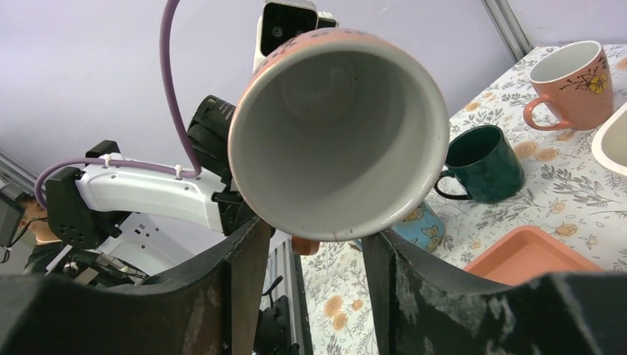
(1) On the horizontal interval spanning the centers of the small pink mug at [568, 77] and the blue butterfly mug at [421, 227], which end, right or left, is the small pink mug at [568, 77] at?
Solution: right
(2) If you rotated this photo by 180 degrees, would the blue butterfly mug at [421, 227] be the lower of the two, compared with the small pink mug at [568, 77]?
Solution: no
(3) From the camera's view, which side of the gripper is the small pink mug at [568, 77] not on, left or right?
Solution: left
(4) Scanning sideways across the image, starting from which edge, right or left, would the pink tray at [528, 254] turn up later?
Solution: left
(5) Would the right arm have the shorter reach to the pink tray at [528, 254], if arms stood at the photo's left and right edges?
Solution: yes
